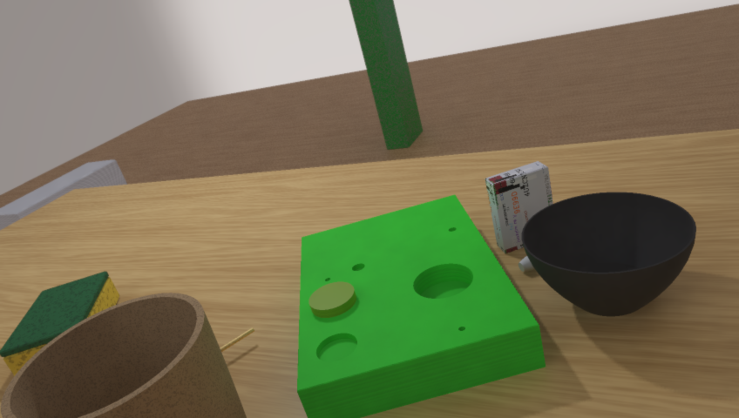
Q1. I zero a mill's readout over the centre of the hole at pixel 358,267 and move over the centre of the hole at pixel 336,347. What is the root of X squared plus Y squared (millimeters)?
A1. 95

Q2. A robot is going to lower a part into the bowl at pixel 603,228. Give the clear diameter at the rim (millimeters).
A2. 103

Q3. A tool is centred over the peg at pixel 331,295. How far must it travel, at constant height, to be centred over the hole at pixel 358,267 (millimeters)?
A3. 47

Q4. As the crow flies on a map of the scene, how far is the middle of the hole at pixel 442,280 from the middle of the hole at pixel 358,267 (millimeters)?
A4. 77

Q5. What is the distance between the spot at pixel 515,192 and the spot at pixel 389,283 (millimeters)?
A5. 129

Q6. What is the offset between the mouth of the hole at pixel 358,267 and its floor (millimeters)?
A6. 4

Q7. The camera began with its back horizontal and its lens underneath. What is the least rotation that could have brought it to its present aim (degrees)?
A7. 66

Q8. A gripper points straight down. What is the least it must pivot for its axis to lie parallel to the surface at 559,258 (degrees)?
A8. 34

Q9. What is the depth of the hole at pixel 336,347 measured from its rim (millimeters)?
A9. 5

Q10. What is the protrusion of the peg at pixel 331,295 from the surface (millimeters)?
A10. 7

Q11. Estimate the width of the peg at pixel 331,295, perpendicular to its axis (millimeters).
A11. 34

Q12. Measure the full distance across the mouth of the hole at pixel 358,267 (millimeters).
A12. 11

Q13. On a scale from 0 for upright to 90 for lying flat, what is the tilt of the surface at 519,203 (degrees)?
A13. 0

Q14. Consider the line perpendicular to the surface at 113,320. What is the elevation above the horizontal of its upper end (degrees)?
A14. 1

